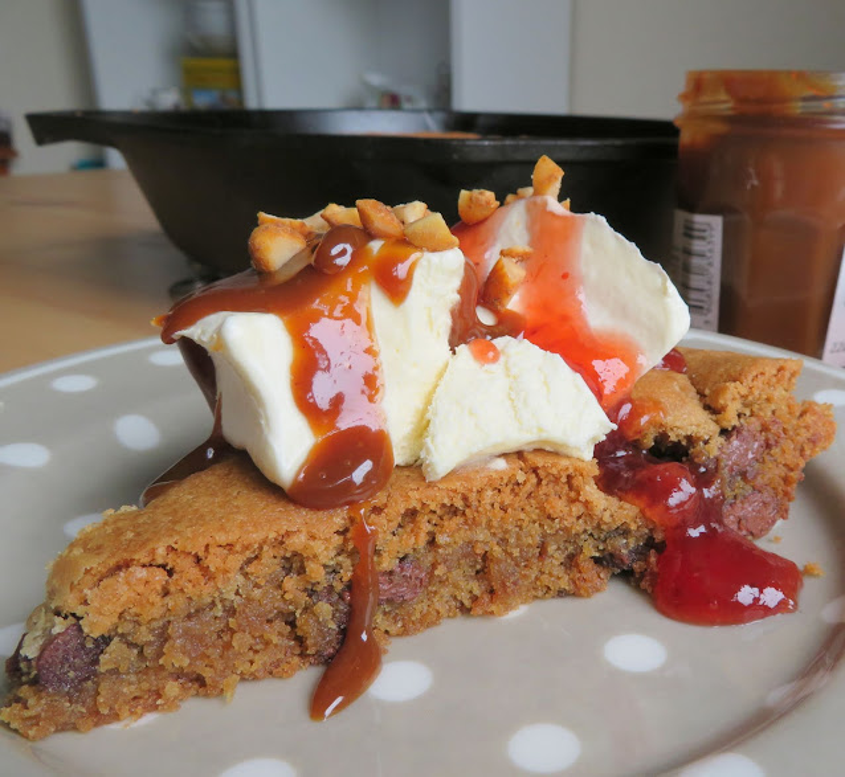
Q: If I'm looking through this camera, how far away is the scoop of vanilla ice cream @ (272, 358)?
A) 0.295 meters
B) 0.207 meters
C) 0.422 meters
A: B
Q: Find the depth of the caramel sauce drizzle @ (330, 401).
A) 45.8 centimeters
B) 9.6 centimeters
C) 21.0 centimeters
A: C
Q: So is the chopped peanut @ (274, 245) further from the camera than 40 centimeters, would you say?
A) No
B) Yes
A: A
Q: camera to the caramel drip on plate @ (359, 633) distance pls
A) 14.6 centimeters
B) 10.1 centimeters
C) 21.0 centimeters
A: C
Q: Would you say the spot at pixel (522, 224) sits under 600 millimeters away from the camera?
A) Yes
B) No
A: A
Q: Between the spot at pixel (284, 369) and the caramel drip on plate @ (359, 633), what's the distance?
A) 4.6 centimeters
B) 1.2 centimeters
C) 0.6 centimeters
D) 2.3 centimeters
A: A
